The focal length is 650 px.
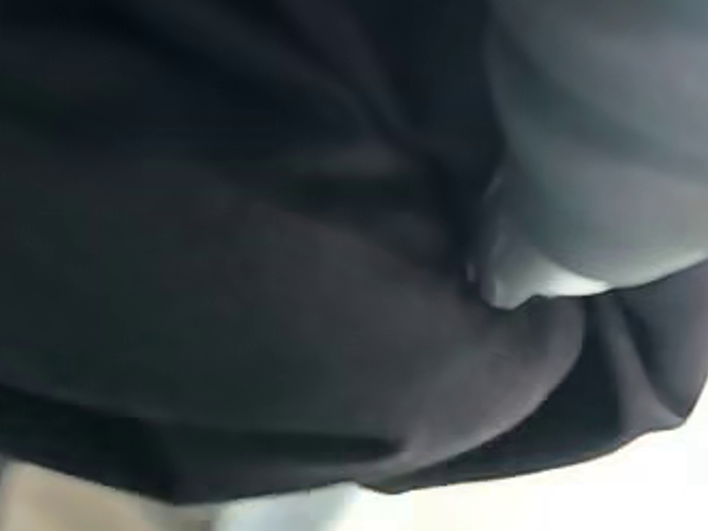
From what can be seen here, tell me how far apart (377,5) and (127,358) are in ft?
0.213

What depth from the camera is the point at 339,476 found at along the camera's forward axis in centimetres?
12.1

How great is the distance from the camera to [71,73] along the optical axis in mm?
96

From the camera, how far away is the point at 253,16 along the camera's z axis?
91 millimetres

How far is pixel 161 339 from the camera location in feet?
0.339

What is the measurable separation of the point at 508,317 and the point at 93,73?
0.076 metres

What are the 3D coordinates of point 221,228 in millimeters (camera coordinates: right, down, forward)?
(-19, -6, 97)

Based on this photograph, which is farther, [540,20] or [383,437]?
[383,437]

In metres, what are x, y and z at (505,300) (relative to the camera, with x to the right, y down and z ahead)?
(0.026, 0.006, 0.108)

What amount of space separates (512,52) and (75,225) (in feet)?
0.219

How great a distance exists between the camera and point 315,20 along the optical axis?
0.091 meters

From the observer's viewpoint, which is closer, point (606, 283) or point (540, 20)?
point (540, 20)

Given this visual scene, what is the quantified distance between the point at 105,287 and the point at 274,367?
27 mm

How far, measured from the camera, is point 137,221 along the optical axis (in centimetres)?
9.7

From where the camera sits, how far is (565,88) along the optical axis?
0.240 feet

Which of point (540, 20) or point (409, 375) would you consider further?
point (409, 375)

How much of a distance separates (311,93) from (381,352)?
42mm

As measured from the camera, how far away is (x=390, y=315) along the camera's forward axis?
4.04 inches

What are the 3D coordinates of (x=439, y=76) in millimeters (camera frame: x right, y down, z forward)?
(12, -28, 91)

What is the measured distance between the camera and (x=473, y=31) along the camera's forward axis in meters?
0.086
